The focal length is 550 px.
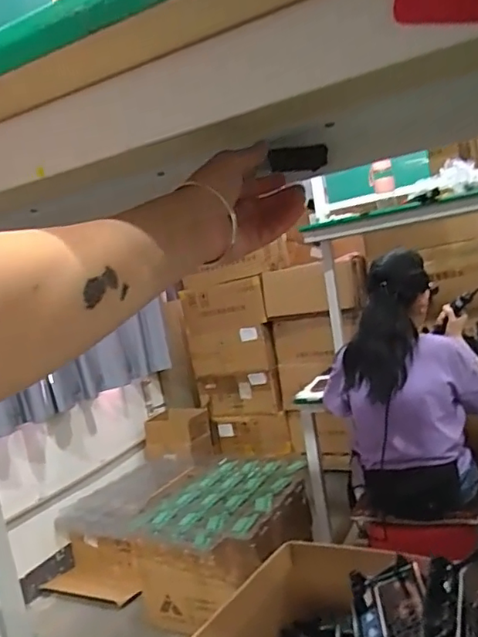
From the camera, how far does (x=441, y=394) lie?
4.742ft

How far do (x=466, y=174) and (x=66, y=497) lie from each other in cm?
224.3

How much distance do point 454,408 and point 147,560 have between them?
48.69 inches

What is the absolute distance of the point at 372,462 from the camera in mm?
1536

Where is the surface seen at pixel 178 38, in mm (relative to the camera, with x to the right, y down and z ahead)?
(-30, -135, 280)

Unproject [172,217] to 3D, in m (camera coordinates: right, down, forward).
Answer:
(-0.045, -0.067, 0.376)

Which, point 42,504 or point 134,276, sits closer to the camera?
point 134,276

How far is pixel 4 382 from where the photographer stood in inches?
10.48

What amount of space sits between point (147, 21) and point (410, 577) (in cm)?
54.4

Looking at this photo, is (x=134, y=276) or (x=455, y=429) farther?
(x=455, y=429)

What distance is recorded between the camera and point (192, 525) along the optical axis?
5.772ft

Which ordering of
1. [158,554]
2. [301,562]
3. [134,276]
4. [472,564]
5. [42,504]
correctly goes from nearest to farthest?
1. [134,276]
2. [472,564]
3. [301,562]
4. [158,554]
5. [42,504]

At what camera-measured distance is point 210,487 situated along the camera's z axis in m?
2.071

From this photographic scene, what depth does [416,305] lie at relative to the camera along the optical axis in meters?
1.567

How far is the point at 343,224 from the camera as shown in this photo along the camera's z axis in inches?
84.56

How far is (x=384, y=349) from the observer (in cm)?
148.2

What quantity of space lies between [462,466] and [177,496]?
102.2 cm

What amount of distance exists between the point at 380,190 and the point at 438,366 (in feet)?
3.248

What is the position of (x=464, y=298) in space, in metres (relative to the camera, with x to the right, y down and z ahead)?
(0.690, -0.055, 1.723)

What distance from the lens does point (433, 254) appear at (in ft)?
8.998

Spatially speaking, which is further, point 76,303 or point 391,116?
point 391,116

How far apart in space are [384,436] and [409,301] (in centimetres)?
38.5

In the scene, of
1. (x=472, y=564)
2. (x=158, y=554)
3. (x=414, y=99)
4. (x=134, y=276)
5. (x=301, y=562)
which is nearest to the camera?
(x=134, y=276)
